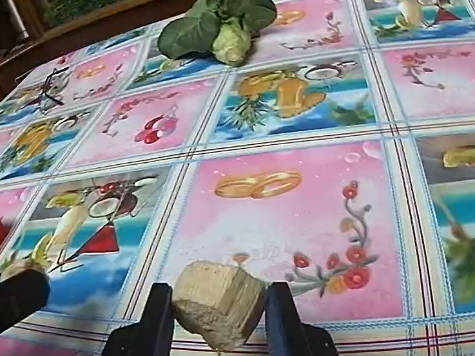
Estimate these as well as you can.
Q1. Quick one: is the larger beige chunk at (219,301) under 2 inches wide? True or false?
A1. true

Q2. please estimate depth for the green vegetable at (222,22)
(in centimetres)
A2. 37.5

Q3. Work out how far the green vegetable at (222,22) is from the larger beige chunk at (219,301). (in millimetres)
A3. 339

